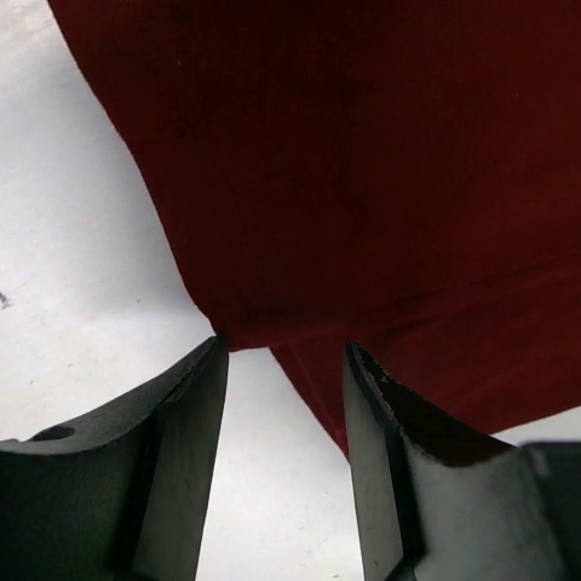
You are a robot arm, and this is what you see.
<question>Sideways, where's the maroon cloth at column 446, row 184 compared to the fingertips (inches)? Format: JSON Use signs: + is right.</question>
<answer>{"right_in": 1.8}</answer>
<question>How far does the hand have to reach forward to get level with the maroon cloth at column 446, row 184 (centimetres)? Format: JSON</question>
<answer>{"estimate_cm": 3.0}</answer>
